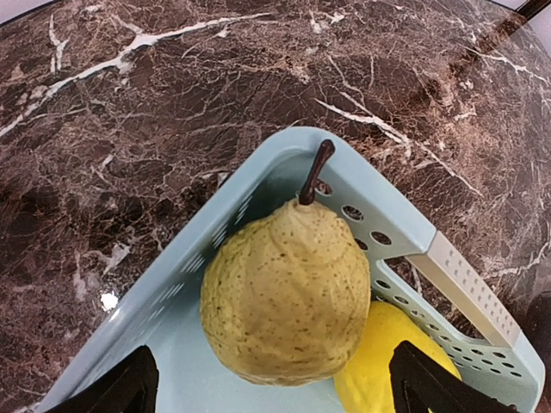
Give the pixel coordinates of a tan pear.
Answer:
(284, 292)

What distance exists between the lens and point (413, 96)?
215 millimetres

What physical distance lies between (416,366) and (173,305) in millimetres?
119

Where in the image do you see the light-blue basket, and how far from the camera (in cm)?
(387, 215), 9.1 cm

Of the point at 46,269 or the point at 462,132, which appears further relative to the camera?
the point at 462,132

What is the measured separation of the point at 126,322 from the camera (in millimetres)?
69

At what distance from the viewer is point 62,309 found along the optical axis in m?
0.13

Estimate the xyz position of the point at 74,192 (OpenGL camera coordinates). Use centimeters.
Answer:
(-11.3, 0.9, -14.7)

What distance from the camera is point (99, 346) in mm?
64

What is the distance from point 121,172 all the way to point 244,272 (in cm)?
10.9

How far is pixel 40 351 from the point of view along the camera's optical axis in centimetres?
12.4

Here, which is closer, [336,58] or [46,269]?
[46,269]

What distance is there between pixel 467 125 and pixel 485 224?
3.68 inches

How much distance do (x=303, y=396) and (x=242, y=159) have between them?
146mm

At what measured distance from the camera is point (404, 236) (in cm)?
9.2

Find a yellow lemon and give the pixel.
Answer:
[384,366]

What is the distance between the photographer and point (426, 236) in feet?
0.30

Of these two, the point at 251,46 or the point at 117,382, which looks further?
the point at 251,46

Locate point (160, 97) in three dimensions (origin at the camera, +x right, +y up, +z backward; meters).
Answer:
(-0.068, 0.069, -0.169)

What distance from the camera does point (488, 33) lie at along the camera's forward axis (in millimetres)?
290
